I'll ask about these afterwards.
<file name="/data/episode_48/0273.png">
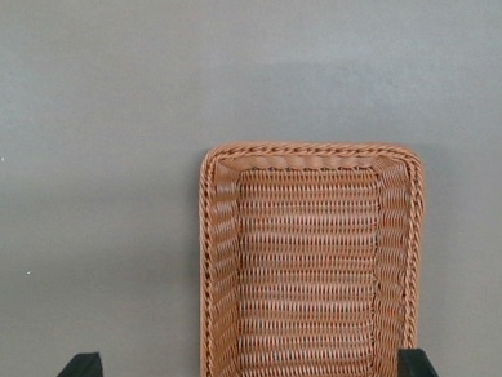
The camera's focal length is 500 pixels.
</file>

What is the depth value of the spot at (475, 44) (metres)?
About 0.560 m
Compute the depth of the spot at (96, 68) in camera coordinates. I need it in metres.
About 0.597 m
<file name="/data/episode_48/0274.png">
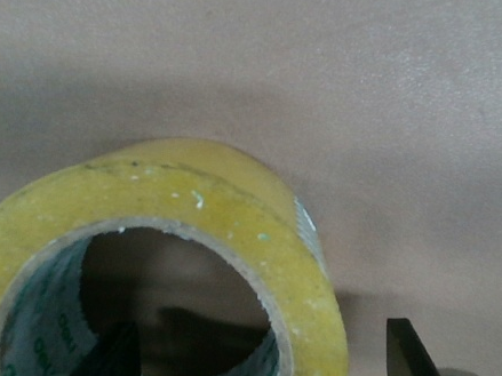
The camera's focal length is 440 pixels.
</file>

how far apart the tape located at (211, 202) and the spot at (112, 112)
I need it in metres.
About 0.061 m
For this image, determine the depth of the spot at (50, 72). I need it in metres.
About 0.145 m
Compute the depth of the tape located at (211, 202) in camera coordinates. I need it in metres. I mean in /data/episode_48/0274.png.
About 0.106 m
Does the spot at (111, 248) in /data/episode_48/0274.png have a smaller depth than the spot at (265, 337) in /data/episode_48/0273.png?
Yes
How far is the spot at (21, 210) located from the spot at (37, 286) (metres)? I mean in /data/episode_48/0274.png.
About 0.030 m
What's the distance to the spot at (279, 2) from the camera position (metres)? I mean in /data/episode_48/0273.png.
About 0.570 m
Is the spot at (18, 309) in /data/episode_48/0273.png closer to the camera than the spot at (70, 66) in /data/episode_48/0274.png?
No
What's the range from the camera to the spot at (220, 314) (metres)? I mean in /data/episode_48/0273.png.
About 0.589 m
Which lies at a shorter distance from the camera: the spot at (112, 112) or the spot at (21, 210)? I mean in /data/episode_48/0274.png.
The spot at (21, 210)
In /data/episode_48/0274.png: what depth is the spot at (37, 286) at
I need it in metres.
About 0.130 m
